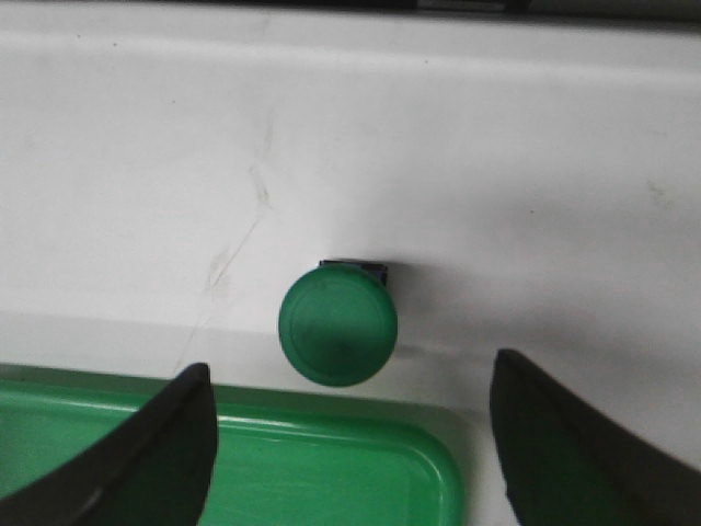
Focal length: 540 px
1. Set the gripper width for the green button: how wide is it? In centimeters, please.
3.8 centimeters
